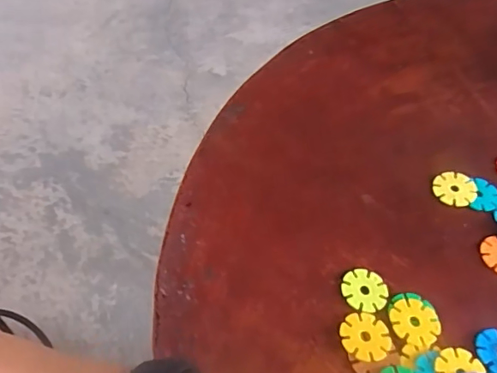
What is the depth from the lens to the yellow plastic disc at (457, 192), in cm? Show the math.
Edge pixels: (432, 189), (477, 189)
Physical size across the view ~ 3.8 cm
Size in pixels = 477 - 432 = 45 px
Focal length ~ 490 px
Distance = focal length * physical size / size in pixels = 490 * 3.8 / 45 = 41.4 cm
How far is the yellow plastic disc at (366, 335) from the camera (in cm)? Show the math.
Edge pixels: (340, 338), (391, 338)
Physical size across the view ~ 3.4 cm
Size in pixels = 391 - 340 = 51 px
Distance = focal length * physical size / size in pixels = 490 * 3.4 / 51 = 32.7 cm
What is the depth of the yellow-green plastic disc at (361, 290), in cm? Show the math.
Edge pixels: (340, 290), (389, 291)
Physical size across the view ~ 3.4 cm
Size in pixels = sqrt((389 - 340)**2 + (291 - 290)**2) = 49 px
Distance = focal length * physical size / size in pixels = 490 * 3.4 / 49 = 34.0 cm
